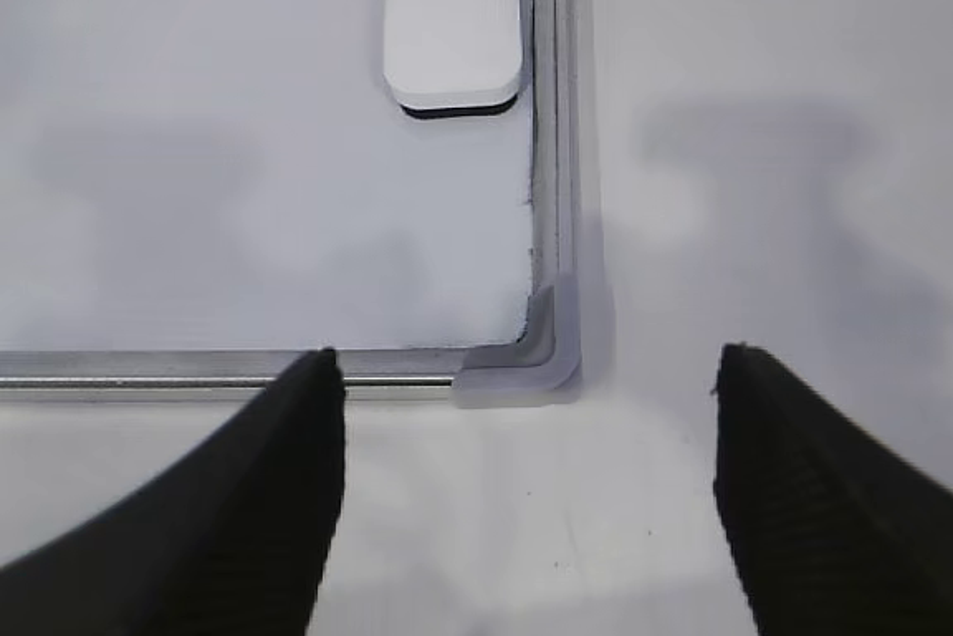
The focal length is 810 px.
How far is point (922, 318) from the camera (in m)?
0.307
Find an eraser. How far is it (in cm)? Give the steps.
Pixel: (455, 9)
Edge pixels: (384, 9), (520, 2)
Size in pixels = sqrt((520 - 384)^2 + (9 - 2)^2) = 136 px
Physical size ≈ 6.1 cm
Depth = focal length * physical size / size in pixels = 810 * 6.1 / 136 = 36.3 cm
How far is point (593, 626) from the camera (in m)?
0.258
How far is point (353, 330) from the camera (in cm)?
31.1
